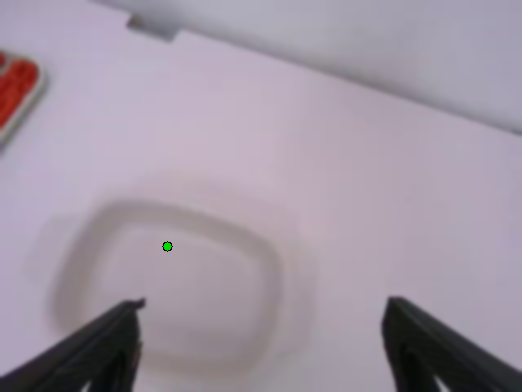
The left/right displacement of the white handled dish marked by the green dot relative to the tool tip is 4 inches left.
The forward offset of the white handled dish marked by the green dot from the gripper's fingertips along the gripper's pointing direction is 8 inches.
